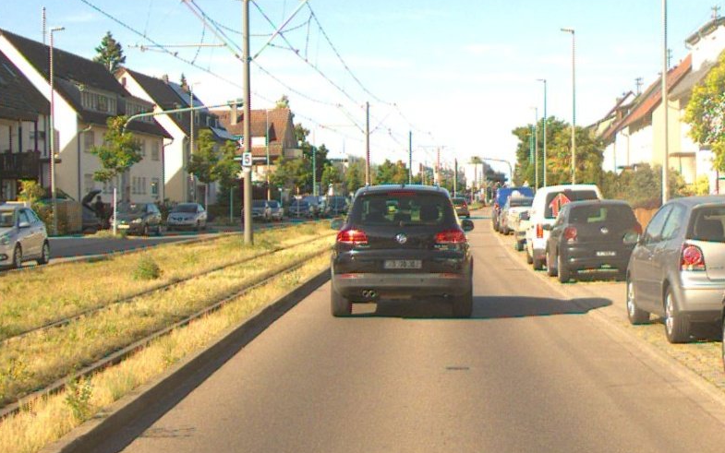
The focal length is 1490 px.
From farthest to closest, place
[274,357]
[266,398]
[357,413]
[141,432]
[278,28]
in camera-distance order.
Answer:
[278,28]
[274,357]
[266,398]
[357,413]
[141,432]

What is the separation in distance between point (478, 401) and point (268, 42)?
33.4 meters

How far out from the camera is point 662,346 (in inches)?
575

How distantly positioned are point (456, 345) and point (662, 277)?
221cm

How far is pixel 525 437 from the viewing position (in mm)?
9571

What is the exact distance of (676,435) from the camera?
945 cm

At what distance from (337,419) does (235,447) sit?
1.20m

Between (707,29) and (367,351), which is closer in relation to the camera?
(367,351)

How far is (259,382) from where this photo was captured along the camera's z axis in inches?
485

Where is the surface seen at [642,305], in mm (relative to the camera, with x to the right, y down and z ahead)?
(3305, 893, 17476)

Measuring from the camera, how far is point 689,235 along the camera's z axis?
49.2 ft

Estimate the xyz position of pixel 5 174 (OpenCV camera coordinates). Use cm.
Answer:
(-1824, -252, 7772)

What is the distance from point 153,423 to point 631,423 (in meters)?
3.22

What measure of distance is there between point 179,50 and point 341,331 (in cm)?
2810

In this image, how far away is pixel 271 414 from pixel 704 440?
122 inches

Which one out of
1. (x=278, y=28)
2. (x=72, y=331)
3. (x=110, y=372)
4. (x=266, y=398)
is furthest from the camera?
(x=278, y=28)

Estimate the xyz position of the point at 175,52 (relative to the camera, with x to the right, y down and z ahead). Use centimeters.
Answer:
(-542, -487, 4389)

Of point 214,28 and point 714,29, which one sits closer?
point 214,28

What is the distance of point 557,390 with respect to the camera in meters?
11.6

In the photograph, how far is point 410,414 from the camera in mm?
10562

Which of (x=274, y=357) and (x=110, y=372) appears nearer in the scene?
(x=110, y=372)

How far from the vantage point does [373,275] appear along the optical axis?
60.1 feet

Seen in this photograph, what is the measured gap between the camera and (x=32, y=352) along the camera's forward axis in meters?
14.4
